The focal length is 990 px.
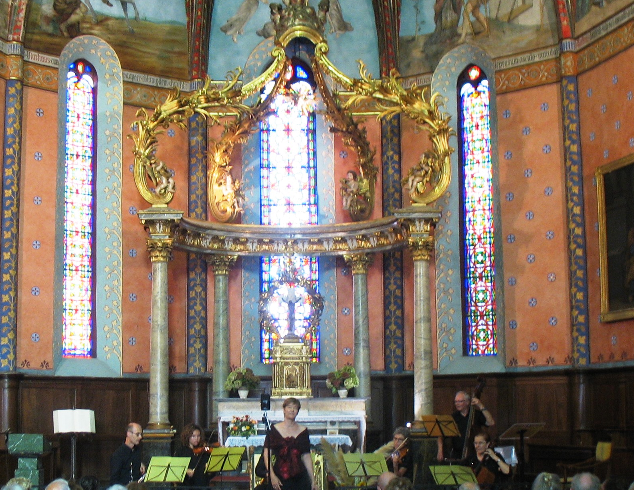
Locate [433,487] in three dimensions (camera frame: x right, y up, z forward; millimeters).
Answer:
(1485, -3091, 12510)

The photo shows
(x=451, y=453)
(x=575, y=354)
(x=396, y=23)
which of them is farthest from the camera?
(x=396, y=23)

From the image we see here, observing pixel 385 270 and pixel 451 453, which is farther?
pixel 385 270

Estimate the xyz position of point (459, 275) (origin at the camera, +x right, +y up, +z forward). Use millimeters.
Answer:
(2967, -632, 20543)

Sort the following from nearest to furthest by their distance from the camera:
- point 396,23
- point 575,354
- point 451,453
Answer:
point 451,453 < point 575,354 < point 396,23

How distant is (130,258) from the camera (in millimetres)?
20239

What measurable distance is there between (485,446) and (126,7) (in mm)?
13212

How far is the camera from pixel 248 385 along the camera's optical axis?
1981 centimetres

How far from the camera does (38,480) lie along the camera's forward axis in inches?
611

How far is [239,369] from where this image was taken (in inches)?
796

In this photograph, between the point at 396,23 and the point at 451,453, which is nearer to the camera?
the point at 451,453

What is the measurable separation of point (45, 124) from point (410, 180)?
7.30m

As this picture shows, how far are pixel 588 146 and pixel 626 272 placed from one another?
2735mm

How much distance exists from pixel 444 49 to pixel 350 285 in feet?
17.9

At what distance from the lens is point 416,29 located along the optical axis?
856 inches

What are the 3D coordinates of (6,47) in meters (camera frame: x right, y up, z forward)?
(-5.91, 3.76, 18.97)

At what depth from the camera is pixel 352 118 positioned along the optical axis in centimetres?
2032

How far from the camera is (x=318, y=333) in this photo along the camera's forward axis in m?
21.3

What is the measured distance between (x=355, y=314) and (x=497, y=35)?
6.54 meters

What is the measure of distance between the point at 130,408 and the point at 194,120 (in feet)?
20.4

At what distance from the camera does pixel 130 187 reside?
20.5 meters

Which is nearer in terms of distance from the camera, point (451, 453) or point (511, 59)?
point (451, 453)

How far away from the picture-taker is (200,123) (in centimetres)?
2123
